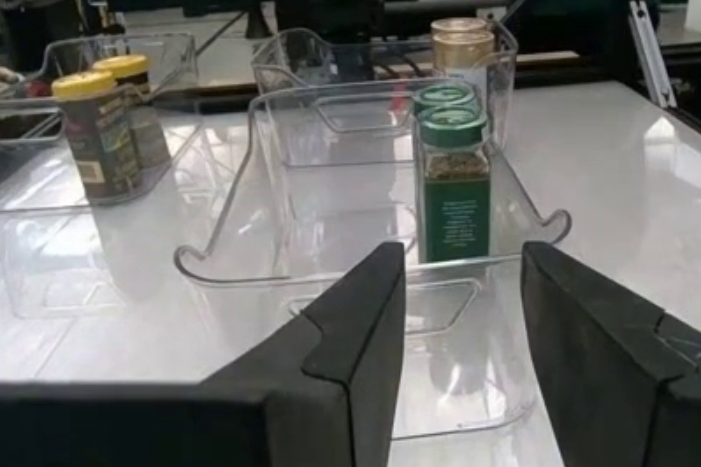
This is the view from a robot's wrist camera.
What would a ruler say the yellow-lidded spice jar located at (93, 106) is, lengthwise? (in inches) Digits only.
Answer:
4.5
